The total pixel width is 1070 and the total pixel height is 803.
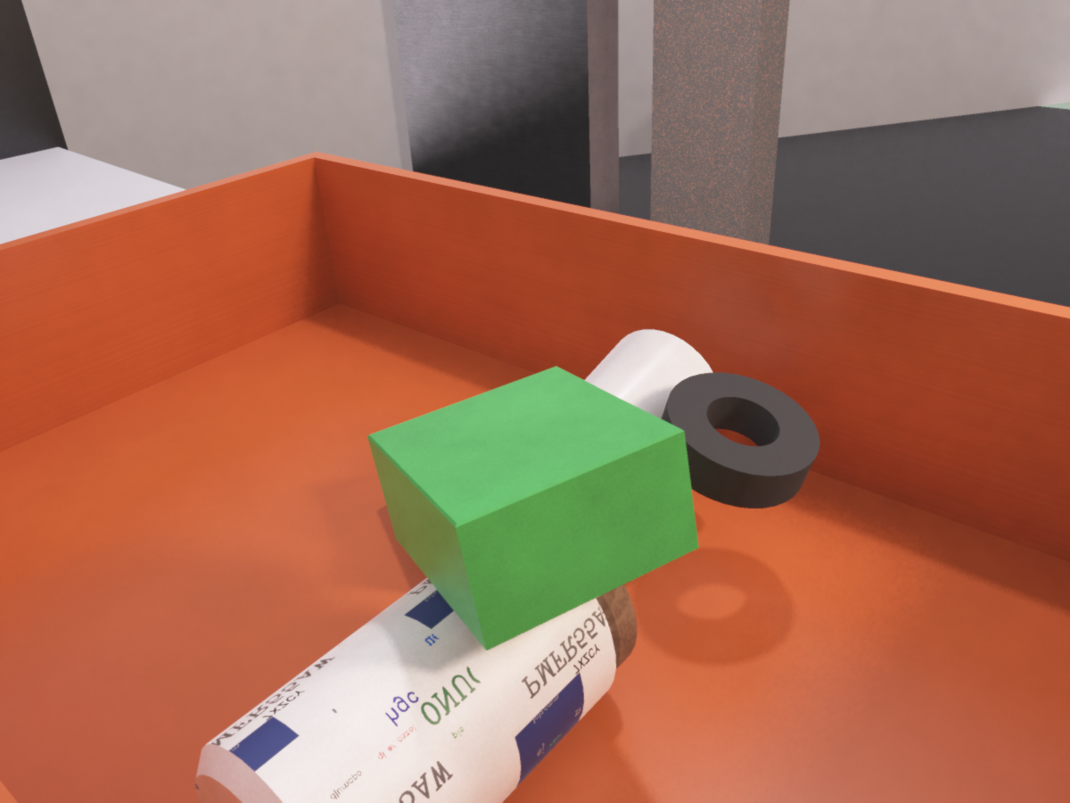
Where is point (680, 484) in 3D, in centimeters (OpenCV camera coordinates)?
(4.7, 2.7, 29.0)

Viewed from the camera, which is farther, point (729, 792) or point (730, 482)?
point (730, 482)

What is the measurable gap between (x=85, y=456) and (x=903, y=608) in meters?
0.459

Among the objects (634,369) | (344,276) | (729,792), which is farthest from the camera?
(344,276)

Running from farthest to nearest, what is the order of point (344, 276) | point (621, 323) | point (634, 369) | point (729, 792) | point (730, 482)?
1. point (344, 276)
2. point (621, 323)
3. point (634, 369)
4. point (730, 482)
5. point (729, 792)

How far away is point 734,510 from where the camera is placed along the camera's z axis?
0.458 metres

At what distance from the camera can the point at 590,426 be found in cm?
29.8

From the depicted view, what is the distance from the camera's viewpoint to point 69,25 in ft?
9.819

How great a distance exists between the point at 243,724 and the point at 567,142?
2.595 meters

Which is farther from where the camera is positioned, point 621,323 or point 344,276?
point 344,276

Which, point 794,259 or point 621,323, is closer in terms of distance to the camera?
point 794,259

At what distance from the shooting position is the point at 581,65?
2549 mm

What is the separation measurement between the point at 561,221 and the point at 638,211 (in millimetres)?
2636

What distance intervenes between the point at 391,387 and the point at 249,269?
149mm

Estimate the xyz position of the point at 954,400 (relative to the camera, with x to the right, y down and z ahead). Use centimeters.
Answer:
(19.6, -0.1, 41.6)

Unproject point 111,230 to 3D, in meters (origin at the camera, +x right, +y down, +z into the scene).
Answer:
(-0.264, -0.107, 0.557)

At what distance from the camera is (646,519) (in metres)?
0.287

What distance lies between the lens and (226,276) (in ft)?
2.065

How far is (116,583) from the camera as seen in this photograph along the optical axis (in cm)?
43.4

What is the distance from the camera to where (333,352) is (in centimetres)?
63.9

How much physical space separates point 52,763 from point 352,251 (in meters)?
0.419

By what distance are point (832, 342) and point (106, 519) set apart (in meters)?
0.391

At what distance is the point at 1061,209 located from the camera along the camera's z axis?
2.894 m
